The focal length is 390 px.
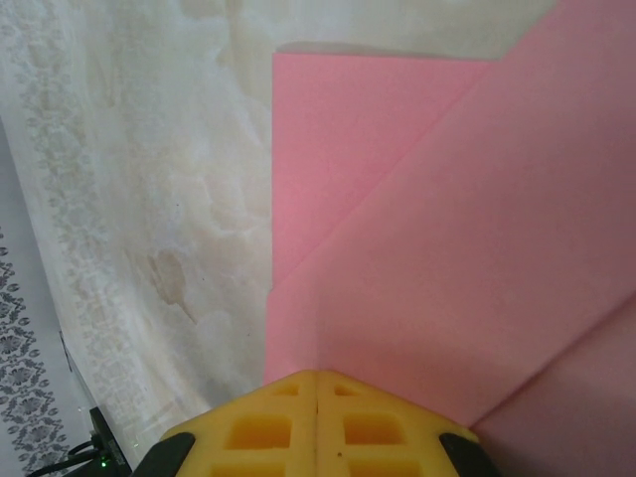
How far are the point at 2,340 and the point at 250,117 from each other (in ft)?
2.205

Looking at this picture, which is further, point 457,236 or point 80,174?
point 80,174

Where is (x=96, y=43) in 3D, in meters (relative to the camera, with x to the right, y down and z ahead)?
(-0.089, -0.081, 0.156)

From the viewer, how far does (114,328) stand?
0.271 meters

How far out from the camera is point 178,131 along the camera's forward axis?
0.120 meters

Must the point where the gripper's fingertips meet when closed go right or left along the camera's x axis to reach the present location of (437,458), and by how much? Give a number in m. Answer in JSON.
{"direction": "right", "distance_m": 0.017}

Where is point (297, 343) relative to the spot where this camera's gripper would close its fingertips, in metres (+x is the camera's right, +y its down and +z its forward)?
(-0.006, -0.010, 0.007)

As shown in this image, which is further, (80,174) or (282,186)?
(80,174)

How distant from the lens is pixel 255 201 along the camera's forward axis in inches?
3.85

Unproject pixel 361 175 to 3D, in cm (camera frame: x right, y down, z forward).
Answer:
(0.8, -1.2, 7.1)

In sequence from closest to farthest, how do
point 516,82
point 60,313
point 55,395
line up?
point 516,82
point 60,313
point 55,395

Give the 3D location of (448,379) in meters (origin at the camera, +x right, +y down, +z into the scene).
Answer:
(0.022, 0.024, 0.067)

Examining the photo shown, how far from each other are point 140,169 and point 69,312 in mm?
386

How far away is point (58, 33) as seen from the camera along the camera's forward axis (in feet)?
0.637

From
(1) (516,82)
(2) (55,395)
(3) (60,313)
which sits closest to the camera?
(1) (516,82)

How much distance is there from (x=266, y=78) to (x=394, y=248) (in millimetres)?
46

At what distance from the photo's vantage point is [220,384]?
14.8 cm

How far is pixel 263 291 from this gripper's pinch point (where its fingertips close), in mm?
30

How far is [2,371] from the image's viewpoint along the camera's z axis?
574 mm

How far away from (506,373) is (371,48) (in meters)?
0.055

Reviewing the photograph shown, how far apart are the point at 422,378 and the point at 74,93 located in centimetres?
21.9

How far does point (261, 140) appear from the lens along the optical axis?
90 mm

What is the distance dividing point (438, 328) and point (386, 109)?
0.037 m

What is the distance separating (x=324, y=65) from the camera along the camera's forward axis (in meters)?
0.070

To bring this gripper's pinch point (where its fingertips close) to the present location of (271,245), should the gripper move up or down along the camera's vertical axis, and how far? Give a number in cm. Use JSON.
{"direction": "up", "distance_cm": 3.5}

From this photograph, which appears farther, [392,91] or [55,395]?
[55,395]

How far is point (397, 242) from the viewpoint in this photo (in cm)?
6.8
